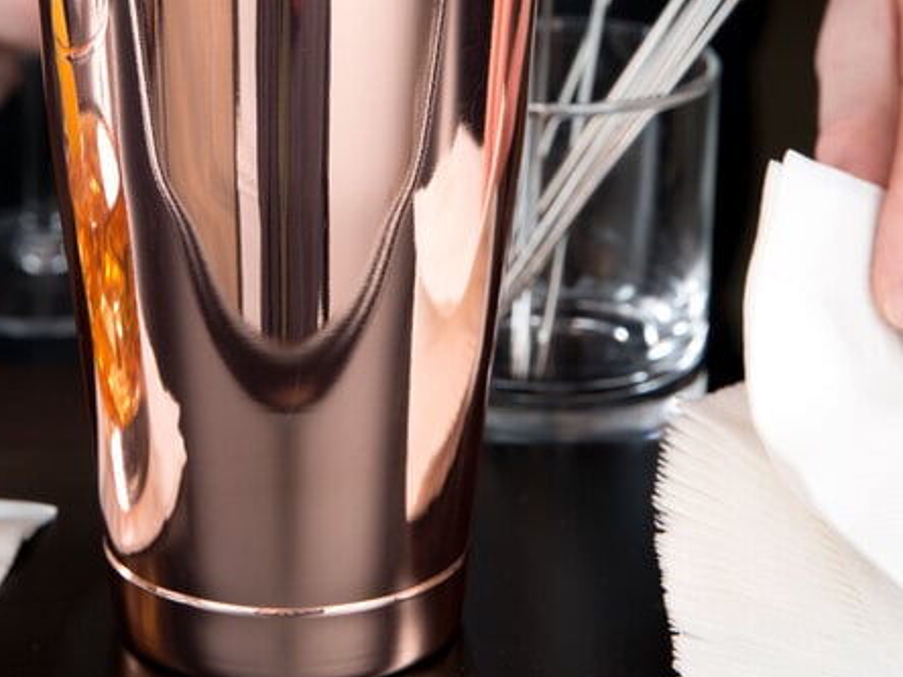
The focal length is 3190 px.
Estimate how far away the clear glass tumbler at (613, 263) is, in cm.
71.0
